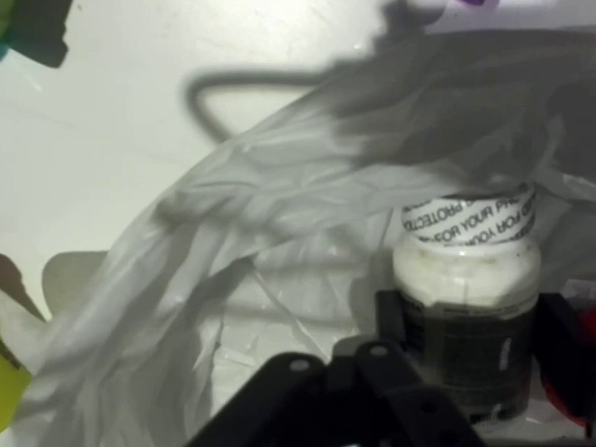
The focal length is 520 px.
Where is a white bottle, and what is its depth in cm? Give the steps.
Location: (467, 255)
Edge pixels: (461, 199), (480, 418)
Size in the image = √((480 - 461)² + (418 - 199)²) = 220 px
Real size ≈ 6.7 cm
Depth = focal length × real size / size in the image = 520 × 6.7 / 220 = 15.8 cm
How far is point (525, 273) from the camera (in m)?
0.151
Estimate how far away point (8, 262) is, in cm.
20.3
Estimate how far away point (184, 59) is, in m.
0.172
